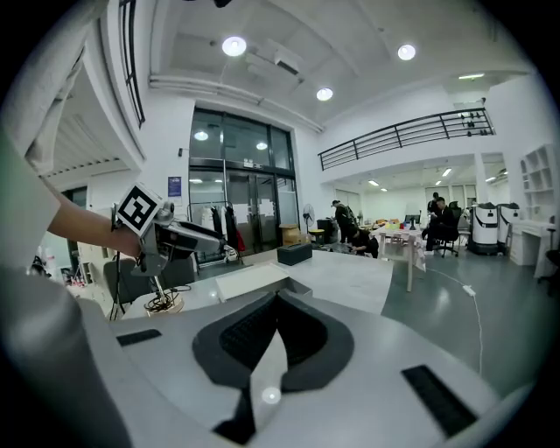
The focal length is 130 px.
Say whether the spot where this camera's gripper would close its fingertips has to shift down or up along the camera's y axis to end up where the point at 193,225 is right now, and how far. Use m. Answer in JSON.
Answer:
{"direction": "up", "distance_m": 0.057}

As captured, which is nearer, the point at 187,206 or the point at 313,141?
the point at 187,206

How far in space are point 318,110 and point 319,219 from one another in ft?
13.408

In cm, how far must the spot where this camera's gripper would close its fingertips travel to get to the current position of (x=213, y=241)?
15.8

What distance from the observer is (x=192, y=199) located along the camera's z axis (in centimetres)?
278.1

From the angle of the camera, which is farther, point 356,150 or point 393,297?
point 356,150

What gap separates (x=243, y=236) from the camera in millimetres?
3539

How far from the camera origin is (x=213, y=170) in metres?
3.031

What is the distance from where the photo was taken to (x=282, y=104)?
11.271ft

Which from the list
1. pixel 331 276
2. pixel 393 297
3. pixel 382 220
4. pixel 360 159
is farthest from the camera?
pixel 382 220

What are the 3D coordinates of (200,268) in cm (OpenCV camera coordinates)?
(-187.0, 97.7, 279.4)

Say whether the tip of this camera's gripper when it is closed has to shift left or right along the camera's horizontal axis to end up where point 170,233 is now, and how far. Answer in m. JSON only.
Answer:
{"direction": "left", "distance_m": 0.167}

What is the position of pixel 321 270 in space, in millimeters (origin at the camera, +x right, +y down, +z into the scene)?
(209, 220, 629)

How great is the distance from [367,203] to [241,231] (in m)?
6.956

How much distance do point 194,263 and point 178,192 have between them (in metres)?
1.588

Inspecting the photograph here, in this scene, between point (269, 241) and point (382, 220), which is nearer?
point (269, 241)

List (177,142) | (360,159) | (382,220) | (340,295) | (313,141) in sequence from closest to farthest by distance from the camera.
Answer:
(340,295) < (177,142) < (360,159) < (313,141) < (382,220)

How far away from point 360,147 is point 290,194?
2.941 meters

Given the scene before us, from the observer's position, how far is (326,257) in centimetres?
80.9

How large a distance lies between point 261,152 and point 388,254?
417.4cm

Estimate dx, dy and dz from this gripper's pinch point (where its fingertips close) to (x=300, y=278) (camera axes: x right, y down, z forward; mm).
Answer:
(101, 181, 466)

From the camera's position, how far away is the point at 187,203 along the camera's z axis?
2.484m

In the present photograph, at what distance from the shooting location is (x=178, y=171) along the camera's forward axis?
7.596 feet

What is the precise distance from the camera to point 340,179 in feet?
14.889

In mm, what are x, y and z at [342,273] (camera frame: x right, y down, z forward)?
(294, 218, 568)

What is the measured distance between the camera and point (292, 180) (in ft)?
14.799

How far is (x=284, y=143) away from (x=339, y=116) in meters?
2.471
